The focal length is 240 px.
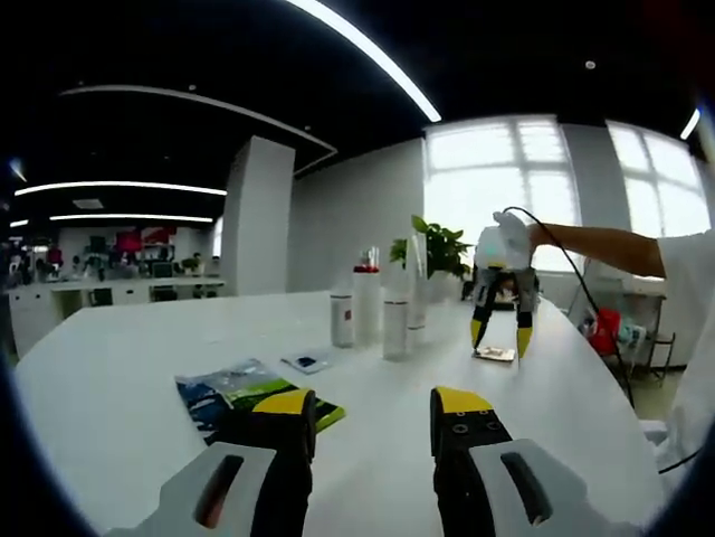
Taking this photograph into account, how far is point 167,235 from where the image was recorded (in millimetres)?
3466

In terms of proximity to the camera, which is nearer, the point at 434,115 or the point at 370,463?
the point at 370,463

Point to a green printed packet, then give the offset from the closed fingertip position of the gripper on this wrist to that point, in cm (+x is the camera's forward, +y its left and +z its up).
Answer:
(251,392), offset (6.9, 11.1, -5.8)

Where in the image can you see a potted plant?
(430, 246)

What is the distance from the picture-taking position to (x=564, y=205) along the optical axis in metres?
1.569

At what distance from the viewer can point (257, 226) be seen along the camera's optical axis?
2460mm

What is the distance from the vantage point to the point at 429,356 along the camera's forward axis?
33.0 centimetres

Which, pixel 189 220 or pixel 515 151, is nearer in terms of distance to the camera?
pixel 515 151

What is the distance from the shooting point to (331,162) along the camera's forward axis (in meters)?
3.193

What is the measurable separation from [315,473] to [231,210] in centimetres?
297.1

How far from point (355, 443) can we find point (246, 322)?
42.0 cm

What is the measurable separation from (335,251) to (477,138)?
7.397 feet

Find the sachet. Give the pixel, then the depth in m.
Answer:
(494, 354), 0.315 m

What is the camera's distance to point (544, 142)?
1.599 meters

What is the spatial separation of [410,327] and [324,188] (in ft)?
10.802

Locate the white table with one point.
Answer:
[134, 380]

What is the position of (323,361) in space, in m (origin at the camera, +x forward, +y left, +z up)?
(0.298, 0.059, -0.107)

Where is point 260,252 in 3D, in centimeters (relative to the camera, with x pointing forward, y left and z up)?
(250.7, 123.3, 33.5)

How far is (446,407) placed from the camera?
8.4 centimetres

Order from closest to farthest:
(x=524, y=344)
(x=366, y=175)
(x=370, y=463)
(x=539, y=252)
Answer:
(x=370, y=463) → (x=524, y=344) → (x=539, y=252) → (x=366, y=175)

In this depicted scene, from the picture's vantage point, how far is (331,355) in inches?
12.81
